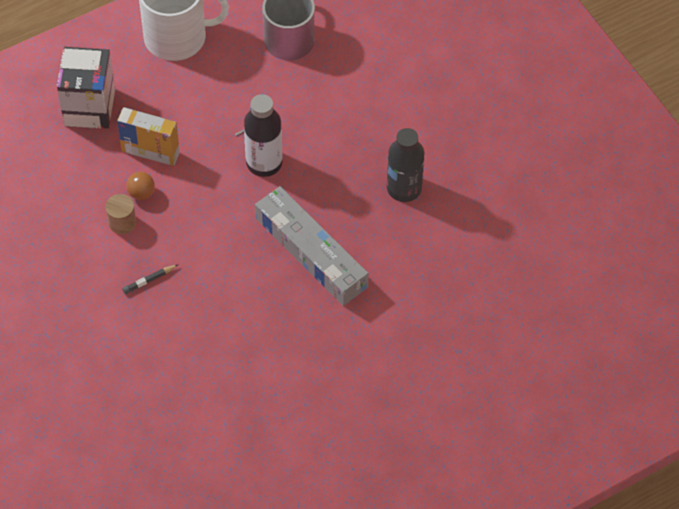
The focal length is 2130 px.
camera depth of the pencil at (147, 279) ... 2.91 metres
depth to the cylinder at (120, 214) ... 2.92 metres
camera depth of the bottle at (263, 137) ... 2.92 metres
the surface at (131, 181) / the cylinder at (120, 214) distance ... 0.06 metres
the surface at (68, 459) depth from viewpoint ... 2.78 metres
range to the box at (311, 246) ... 2.90 metres
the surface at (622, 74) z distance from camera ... 3.10 metres
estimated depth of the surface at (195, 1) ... 3.11 metres
